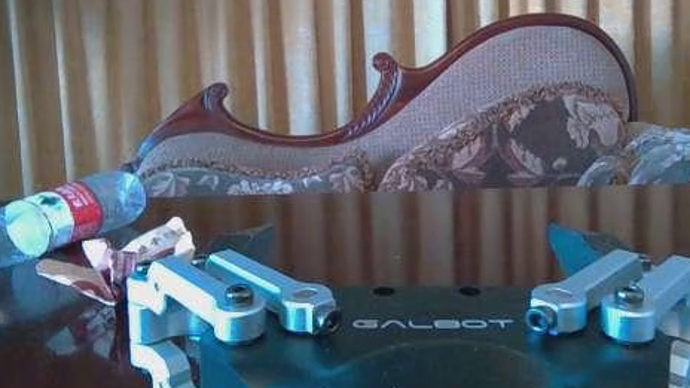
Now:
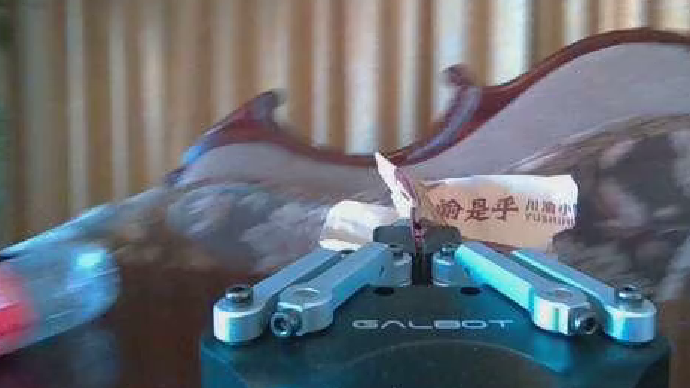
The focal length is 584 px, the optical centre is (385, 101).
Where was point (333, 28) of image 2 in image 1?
[270, 25]
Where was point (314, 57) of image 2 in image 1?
[253, 52]
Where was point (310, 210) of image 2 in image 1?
[262, 185]
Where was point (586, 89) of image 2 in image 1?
[494, 67]
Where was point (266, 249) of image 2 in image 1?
hidden
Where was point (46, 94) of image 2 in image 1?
out of view
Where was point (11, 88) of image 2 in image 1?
out of view
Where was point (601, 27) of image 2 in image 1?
[507, 13]
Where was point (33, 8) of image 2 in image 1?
out of view
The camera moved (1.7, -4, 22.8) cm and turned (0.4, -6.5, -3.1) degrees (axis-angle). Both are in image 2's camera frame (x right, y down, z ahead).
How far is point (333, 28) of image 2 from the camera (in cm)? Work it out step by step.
In image 1: (270, 25)
Lens distortion: small
With the camera's turn undone = (270, 25) rotated by (-0.4, 6.5, 3.1) degrees = (342, 26)
Disparity in x = 342 - 333 = 9 px, too small to triangulate
Depth ≈ 226.0 cm
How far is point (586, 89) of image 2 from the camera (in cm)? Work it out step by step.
In image 1: (494, 67)
Lens distortion: small
With the camera's turn undone = (494, 67) rotated by (-0.4, 6.5, 3.1) degrees = (566, 78)
Disparity in x = 566 - 586 = -20 px
Pixels from centre = 566 - 385 = 181 px
Depth = (focal length * move right - pixels from centre * move ahead) / disparity = (584 * 1.7 - 181 * 22.8) / (-20) = (992.8 - 4126.8) / (-20) = -3134 / (-20) = 156.7 cm
